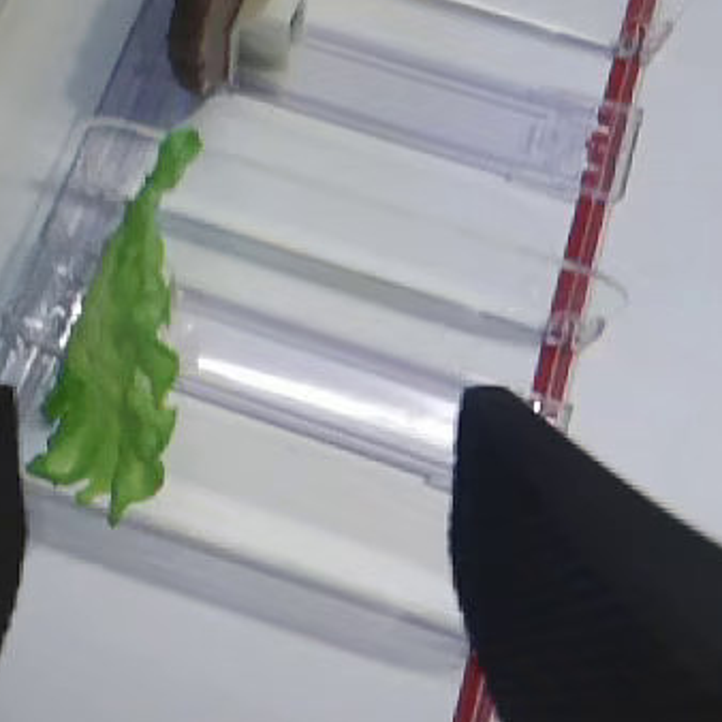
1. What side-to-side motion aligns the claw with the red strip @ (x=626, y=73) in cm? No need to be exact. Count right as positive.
+15
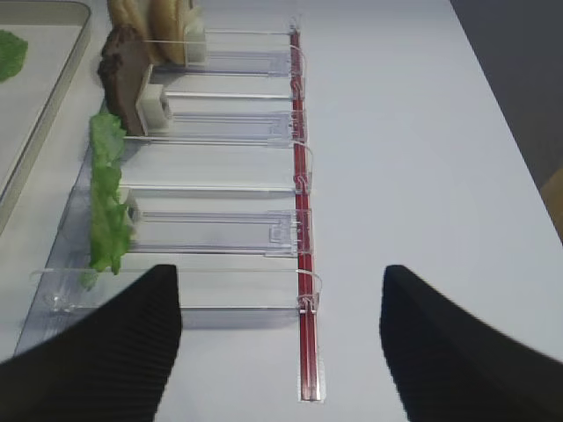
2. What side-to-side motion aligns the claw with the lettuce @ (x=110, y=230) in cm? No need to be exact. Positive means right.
-10
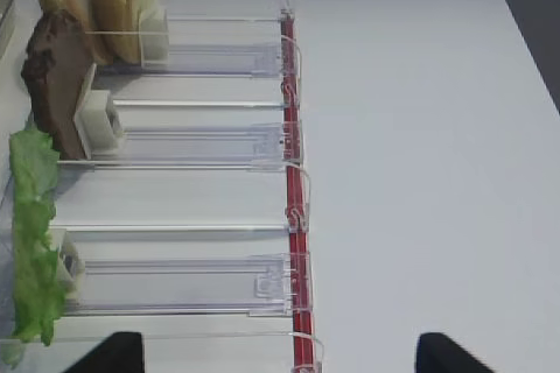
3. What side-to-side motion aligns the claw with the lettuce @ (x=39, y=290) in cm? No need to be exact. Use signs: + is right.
-11
